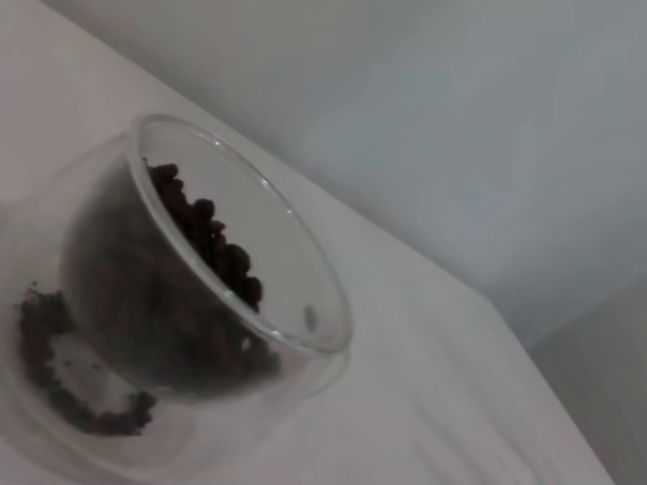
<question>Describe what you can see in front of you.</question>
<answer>A clear glass container sits on a pale surface, seen at a tilted angle. It holds a pile of small, dark, rounded pieces, and more dark bits form a ring near its base. Behind it are plain grey surfaces, and the image is somewhat blurry.</answer>
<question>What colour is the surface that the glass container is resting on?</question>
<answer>Whitish grey</answer>
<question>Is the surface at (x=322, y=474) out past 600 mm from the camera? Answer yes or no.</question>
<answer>No.</answer>
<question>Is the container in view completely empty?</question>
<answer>No, it has small dark pieces in it.</answer>
